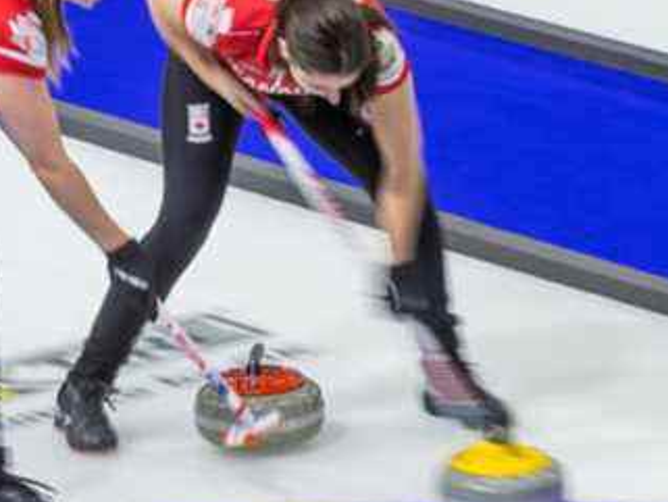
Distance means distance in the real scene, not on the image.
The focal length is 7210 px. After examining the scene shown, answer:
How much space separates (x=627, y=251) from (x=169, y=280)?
246cm

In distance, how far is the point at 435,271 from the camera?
15.8m

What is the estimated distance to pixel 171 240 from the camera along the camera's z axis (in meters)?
15.8

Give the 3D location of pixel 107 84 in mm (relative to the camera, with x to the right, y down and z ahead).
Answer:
(-641, -471, 20411)

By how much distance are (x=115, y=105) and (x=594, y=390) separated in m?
3.78

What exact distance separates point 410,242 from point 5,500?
1269mm

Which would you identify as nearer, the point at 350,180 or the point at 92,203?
the point at 92,203

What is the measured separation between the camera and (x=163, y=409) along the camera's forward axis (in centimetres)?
1646

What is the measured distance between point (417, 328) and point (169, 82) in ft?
2.68

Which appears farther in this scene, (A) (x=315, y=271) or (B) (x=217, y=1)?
(A) (x=315, y=271)

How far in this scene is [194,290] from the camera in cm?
1809

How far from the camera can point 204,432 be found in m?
15.8

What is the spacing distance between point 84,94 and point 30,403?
13.5ft

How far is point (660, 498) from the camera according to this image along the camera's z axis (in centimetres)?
1554

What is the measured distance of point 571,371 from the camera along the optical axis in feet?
56.1

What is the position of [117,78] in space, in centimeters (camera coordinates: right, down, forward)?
(-61, -49, 2033)

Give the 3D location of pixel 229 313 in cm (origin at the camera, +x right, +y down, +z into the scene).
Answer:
(-26, 15, 1779)

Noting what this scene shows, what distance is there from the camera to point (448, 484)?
14915mm

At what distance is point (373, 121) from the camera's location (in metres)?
15.2

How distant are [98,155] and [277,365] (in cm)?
369

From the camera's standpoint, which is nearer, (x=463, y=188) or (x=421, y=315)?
(x=421, y=315)
